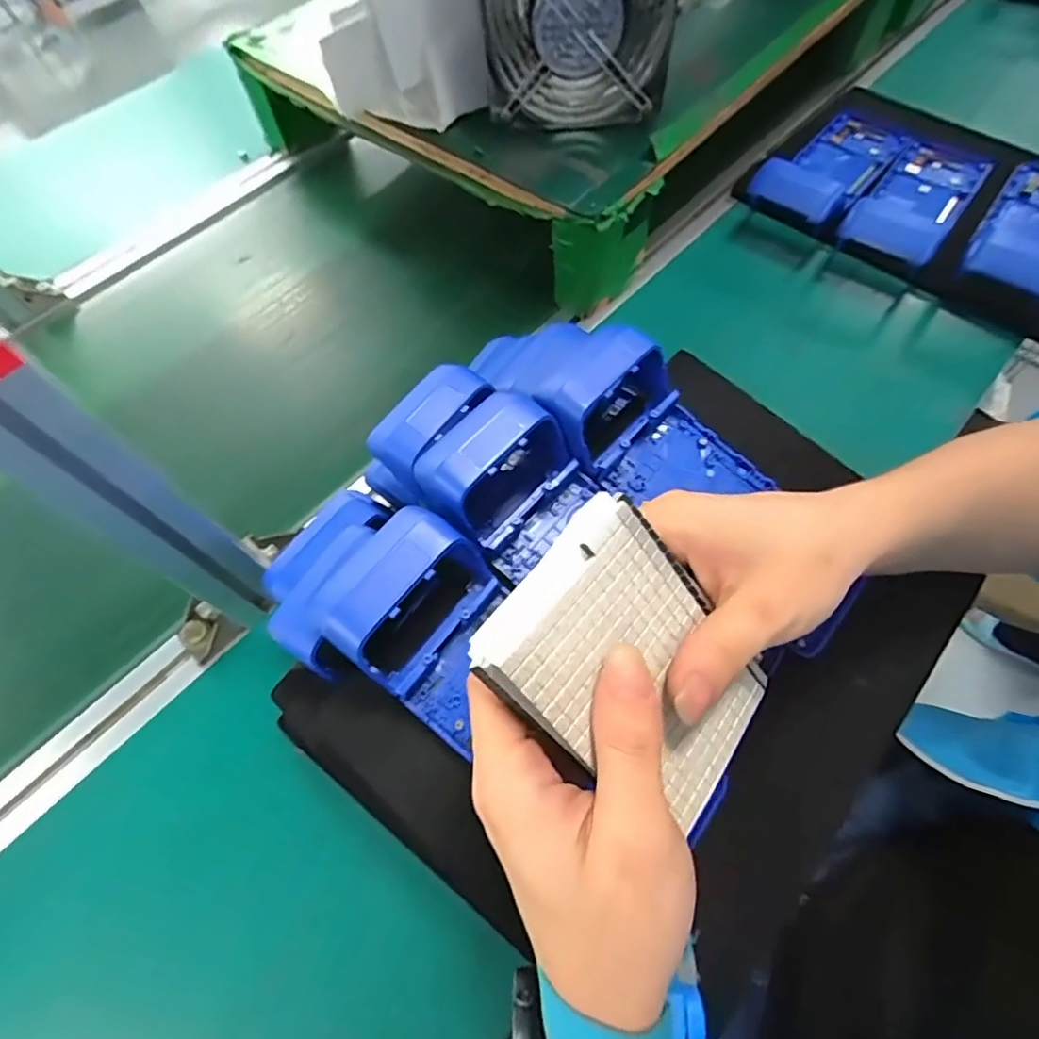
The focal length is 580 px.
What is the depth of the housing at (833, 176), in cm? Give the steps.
Endpoints: (746, 198), (902, 140)
Actual span ≈ 16.8 cm
Span in the image = √((902 - 746)² + (198 - 140)²) = 166 px
Distance from the camera = focal length · actual span / span in the image = 580 · 16.8 / 166 = 58.7 cm
